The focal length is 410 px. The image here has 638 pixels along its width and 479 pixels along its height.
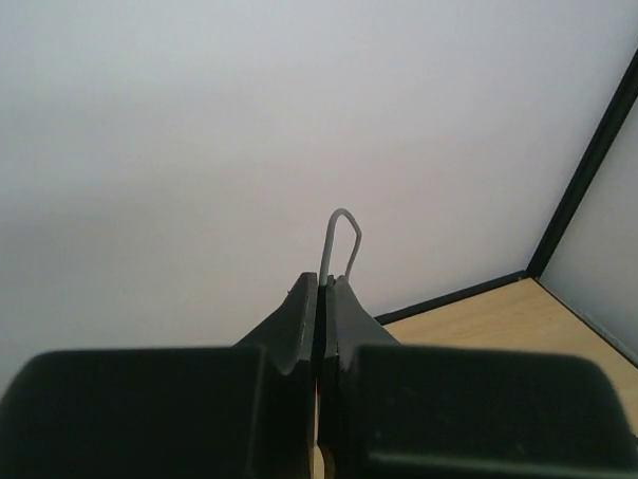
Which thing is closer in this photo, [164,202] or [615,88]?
[164,202]

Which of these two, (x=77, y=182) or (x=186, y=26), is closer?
(x=186, y=26)

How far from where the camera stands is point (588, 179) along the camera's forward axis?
89.7 cm

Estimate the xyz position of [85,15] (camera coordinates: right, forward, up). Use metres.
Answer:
(-0.221, 0.387, 0.212)

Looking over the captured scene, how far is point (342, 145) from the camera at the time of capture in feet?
1.973

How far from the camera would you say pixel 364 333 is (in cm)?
8.9

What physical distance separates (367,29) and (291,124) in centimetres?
15.1

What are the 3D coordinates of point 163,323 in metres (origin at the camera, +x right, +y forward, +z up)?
(-0.246, 0.653, -0.132)

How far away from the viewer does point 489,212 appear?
85.7cm

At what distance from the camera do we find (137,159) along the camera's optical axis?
0.488m

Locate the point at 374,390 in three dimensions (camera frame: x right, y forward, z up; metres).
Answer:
(0.004, 0.033, -0.012)

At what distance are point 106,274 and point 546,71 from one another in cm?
76.2

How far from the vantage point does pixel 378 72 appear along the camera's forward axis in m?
0.554

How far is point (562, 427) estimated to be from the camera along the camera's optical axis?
30mm

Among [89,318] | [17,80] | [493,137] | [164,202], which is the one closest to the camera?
[17,80]

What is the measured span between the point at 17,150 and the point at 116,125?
0.101 metres

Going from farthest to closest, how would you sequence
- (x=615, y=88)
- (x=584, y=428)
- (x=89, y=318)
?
1. (x=615, y=88)
2. (x=89, y=318)
3. (x=584, y=428)

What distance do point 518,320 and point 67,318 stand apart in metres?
0.849

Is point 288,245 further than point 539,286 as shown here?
No

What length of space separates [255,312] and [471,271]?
53.0 centimetres

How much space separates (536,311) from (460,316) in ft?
0.606

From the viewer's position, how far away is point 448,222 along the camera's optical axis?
81.7 centimetres

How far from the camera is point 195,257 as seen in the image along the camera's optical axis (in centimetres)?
60.6
